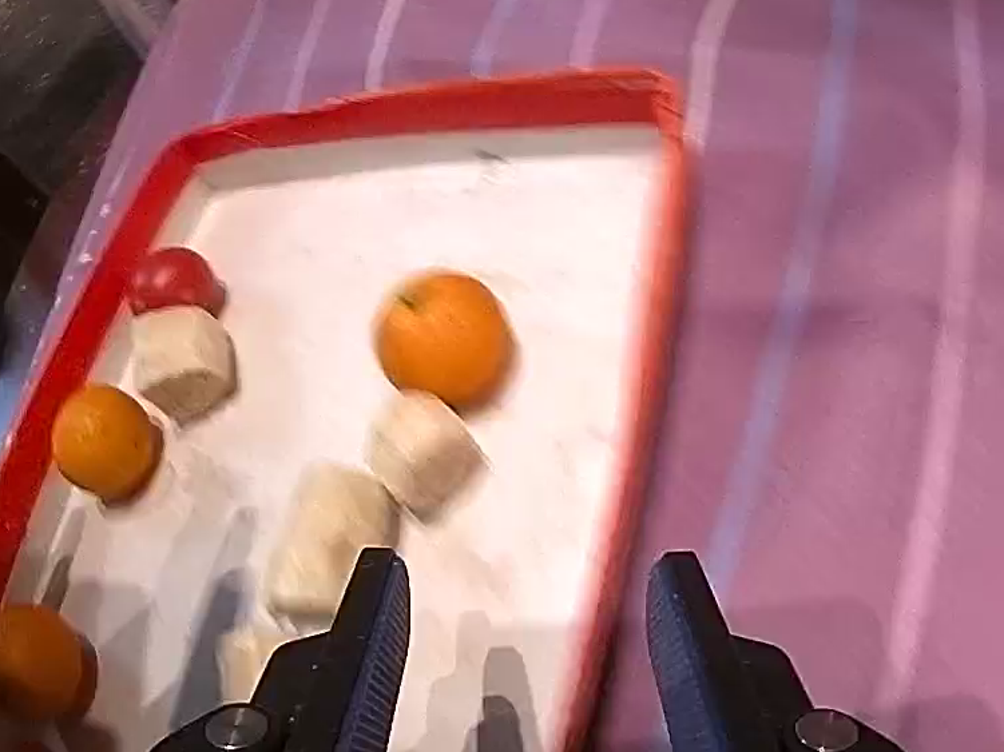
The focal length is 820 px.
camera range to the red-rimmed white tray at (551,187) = 246 millimeters
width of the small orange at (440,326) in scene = 34 millimeters
